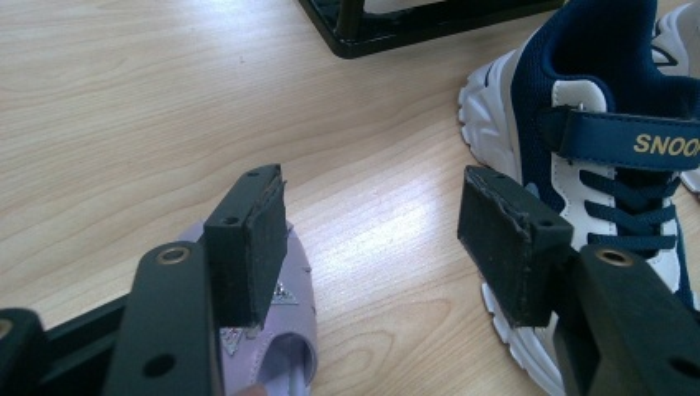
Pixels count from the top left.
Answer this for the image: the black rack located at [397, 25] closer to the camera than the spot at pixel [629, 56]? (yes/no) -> No
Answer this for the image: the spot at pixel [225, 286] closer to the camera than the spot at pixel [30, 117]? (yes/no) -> Yes
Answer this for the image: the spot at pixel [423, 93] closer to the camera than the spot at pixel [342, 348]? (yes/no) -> No
